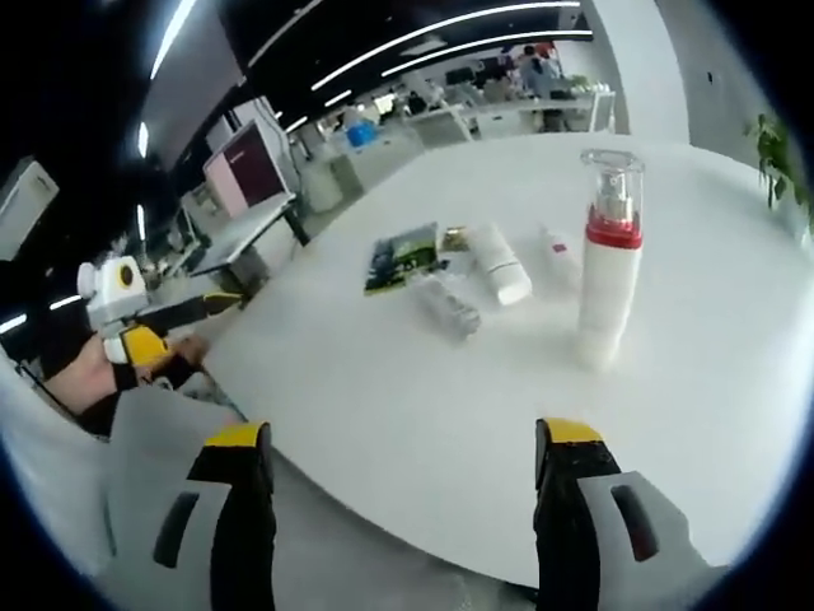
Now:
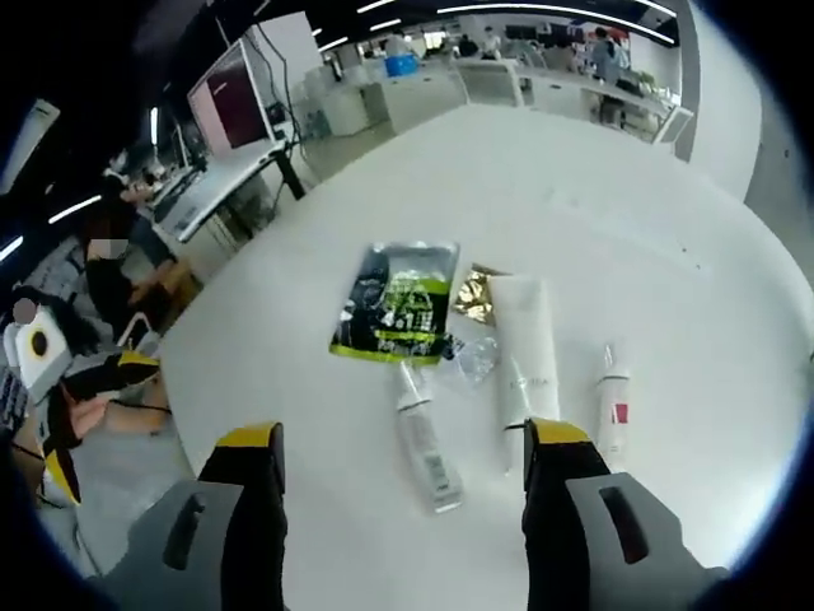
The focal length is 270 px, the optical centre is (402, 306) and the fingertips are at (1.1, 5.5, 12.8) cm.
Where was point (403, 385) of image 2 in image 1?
[420, 282]
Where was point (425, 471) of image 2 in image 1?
[446, 307]
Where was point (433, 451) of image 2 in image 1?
[448, 293]
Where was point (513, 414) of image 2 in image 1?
[495, 284]
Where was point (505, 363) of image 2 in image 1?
[479, 258]
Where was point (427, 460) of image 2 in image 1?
[446, 298]
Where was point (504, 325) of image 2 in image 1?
[474, 246]
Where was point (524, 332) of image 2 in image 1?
[487, 244]
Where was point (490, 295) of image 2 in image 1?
[462, 238]
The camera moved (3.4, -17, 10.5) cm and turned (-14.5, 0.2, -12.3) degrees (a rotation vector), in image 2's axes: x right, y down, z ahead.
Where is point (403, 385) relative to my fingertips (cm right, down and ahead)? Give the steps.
Match in image 1: (420, 282)
Lens distortion: small
Without the rotation = (420, 282) rotated by (14.5, -0.2, 12.3) degrees = (433, 215)
Shift in y = 215 − 385 = -170 px
Pixels from centre = 215 − 306 = -91 px
Depth = (focal length × move down − pixels from centre × move ahead) ÷ shift = (270 × (-17) − (-91) × 10.5) ÷ (-170) = (-4590 − (-955.5)) ÷ (-170) = -3634.5 ÷ (-170) = 21.4 cm
Right of the camera = (x − centre x) × depth ÷ focal length = (403 − 402) × 21.4 ÷ 270 = 0.1 cm
Down from the camera = (y − centre y) × depth ÷ focal length = (385 − 306) × 21.4 ÷ 270 = 6.3 cm
Offset = (right, down, depth) − fingertips = (0.1, 6.3, 21.4) − (1.1, 5.5, 12.8) = (-1.0, 0.8, 8.6) cm
Between the fingers? no
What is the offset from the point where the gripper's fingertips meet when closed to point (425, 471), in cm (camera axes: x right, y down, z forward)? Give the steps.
Match in image 1: (446, 307)
Lens distortion: too large to triangulate
Estimated depth ≈ 16.0 cm
Right of the camera ≈ 1.6 cm
Down from the camera ≈ 11.3 cm
Offset = (right, down, depth) − fingertips = (1.6, 11.3, 16.0) − (1.1, 5.5, 12.8) = (0.5, 5.8, 3.2) cm
Between the fingers? no
